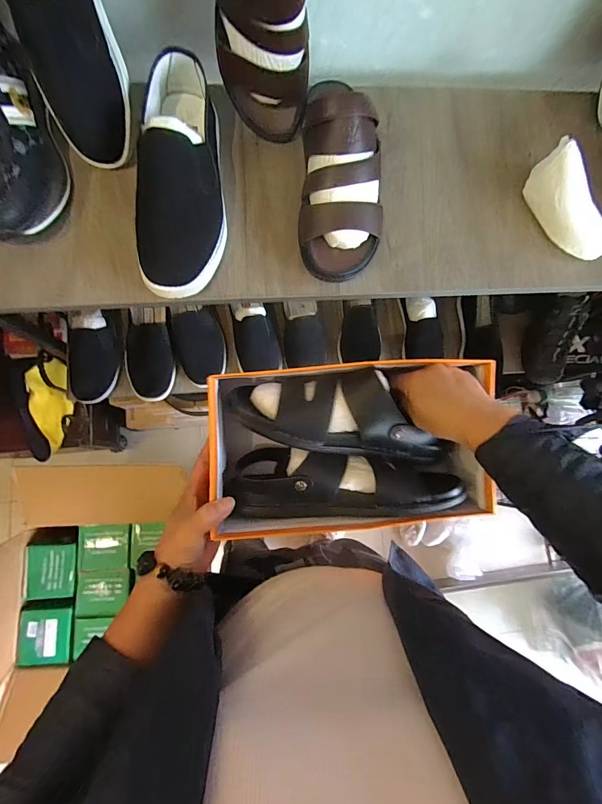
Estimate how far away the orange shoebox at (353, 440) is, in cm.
44.1
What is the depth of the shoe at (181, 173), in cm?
40.7
